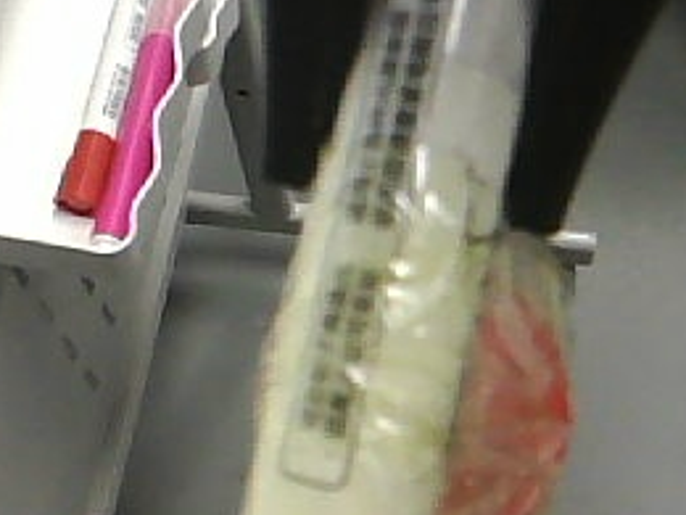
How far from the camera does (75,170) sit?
19.15 inches

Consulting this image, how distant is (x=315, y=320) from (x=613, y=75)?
0.101 feet

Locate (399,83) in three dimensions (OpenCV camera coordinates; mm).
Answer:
(4, -14, 104)

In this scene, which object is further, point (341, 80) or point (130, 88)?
point (130, 88)

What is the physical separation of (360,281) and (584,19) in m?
0.03

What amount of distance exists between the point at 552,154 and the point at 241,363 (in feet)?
3.65

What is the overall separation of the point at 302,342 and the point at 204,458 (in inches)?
42.69

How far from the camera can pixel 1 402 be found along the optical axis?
56.6 cm

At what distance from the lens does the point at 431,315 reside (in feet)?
0.33

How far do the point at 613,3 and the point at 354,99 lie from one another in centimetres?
2.1

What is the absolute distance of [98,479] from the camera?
71.0cm

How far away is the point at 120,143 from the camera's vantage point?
19.43 inches

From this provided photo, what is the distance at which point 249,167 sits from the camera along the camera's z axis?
1.10 m

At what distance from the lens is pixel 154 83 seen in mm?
509

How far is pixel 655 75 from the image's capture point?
1.33m

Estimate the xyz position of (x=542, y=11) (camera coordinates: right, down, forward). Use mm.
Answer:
(16, -19, 106)

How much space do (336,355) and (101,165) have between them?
0.40 meters

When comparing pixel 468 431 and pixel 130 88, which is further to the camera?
pixel 130 88

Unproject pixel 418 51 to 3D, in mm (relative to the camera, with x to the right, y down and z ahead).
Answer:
(6, -16, 104)

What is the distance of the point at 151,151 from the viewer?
0.49 m
